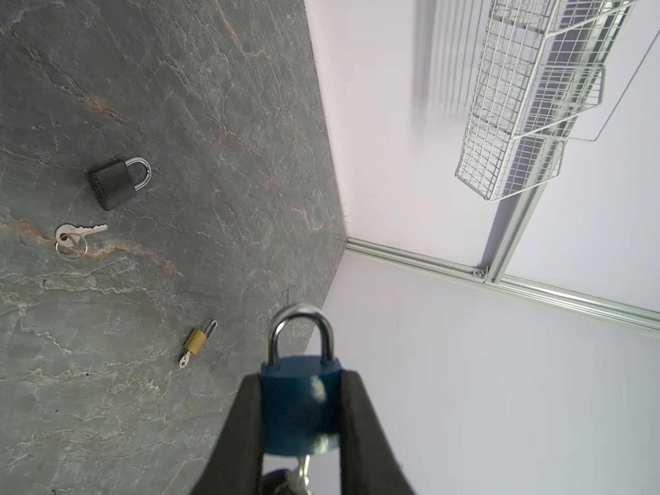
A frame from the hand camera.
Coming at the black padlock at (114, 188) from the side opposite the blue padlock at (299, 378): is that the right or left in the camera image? left
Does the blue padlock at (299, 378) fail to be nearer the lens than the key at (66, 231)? no
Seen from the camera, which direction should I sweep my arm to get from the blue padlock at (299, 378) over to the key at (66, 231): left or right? left
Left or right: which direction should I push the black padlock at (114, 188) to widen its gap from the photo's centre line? left
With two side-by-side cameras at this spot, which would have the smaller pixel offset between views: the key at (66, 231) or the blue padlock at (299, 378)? the key
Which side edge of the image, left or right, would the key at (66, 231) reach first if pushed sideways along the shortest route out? left
